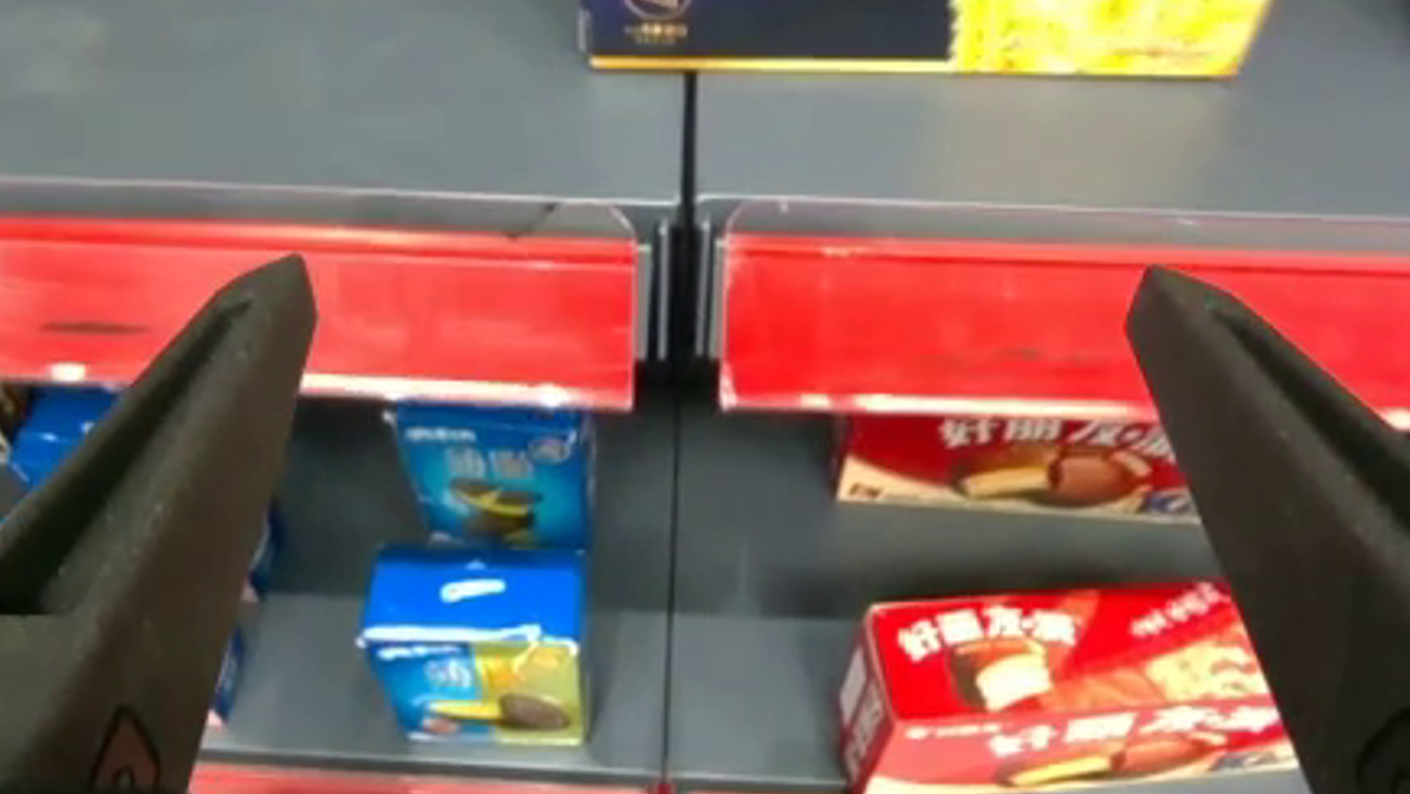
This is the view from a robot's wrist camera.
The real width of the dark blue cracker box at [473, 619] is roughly 9.7 cm.
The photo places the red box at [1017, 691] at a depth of 47.4 cm.
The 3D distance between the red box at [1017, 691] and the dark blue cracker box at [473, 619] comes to 24.4 cm.
